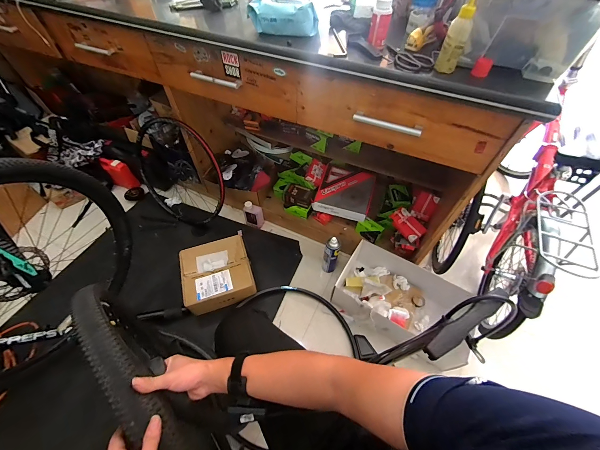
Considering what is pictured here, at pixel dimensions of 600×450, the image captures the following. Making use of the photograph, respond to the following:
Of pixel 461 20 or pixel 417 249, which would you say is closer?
pixel 461 20

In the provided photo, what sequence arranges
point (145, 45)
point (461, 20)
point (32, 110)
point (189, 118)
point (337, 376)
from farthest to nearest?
point (32, 110)
point (189, 118)
point (145, 45)
point (461, 20)
point (337, 376)

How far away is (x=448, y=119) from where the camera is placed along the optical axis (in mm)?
644

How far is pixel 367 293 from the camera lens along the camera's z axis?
1.123 m

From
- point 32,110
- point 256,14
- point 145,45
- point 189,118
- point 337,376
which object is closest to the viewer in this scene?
point 337,376

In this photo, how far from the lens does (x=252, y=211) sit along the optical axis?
1.345 meters

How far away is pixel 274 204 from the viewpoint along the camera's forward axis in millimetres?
1414

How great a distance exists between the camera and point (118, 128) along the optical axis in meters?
1.382

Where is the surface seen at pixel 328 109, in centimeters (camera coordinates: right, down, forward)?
(8.7, -35.0, 77.8)

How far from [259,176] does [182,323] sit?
0.758 m

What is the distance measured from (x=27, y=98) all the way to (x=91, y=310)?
1.912m

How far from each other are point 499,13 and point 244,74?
64.6 cm

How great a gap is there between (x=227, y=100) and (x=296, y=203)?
0.549m

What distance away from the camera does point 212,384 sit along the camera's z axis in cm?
44.3

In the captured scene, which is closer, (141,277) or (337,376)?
(337,376)

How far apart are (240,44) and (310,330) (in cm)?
101.9

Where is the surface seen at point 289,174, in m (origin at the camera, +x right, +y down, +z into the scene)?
(-0.059, -0.276, 1.404)

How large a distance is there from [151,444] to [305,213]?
1.011 m

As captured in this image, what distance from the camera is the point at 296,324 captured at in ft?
3.711

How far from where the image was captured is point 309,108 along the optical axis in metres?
0.801

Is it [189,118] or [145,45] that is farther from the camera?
[189,118]

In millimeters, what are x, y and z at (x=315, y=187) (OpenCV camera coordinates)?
(81, -187, 1293)

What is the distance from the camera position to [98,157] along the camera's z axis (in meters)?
1.510
